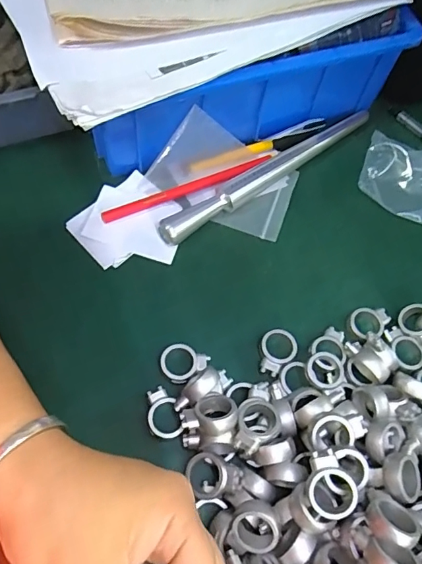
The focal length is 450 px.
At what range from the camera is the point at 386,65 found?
394 mm

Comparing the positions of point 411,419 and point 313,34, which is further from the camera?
point 313,34

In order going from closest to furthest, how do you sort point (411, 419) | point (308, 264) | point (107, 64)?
point (411, 419) → point (107, 64) → point (308, 264)

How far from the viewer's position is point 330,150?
41.5 centimetres

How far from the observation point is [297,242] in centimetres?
37.6

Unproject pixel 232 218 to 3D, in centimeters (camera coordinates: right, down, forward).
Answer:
(1.8, -5.2, 37.7)

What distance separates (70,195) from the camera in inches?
14.82

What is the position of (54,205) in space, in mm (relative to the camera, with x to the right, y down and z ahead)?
(-129, -63, 374)

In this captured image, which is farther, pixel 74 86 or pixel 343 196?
pixel 343 196

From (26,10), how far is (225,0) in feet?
0.53

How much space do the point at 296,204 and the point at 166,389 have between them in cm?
19.4

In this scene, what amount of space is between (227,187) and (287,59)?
0.11 meters

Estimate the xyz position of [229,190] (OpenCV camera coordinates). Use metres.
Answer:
(0.015, -0.074, 0.364)

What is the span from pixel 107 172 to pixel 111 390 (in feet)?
0.62

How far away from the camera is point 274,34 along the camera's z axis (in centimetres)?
33.8

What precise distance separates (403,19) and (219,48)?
16.4 centimetres

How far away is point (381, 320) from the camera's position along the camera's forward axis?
336mm

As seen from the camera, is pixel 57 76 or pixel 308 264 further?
pixel 308 264

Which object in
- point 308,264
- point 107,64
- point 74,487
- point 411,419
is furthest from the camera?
point 308,264

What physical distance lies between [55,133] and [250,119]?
17.4cm

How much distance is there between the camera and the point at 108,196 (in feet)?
1.22

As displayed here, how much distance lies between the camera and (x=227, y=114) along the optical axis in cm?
36.8

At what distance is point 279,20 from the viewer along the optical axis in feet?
1.12
